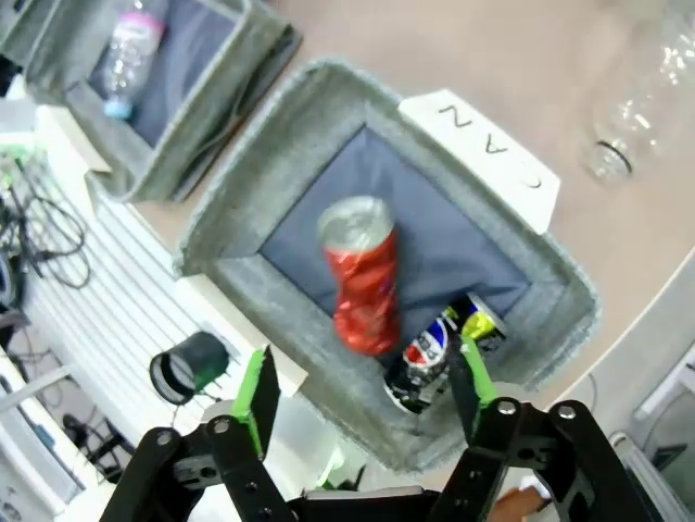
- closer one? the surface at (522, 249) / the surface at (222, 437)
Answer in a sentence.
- Between the surface at (522, 249) and the surface at (222, 437), the lens is nearest to the surface at (222, 437).
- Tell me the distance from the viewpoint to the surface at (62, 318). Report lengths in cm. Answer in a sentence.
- Seen from the camera, the surface at (62, 318) lies at a depth of 49.7 cm.
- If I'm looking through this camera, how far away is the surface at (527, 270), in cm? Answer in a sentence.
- From where the picture was taken, the surface at (527, 270) is about 33.7 cm away.
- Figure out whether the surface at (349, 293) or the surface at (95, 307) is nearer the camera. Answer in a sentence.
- Of the surface at (95, 307) and the surface at (349, 293), the lower depth value goes to the surface at (349, 293).
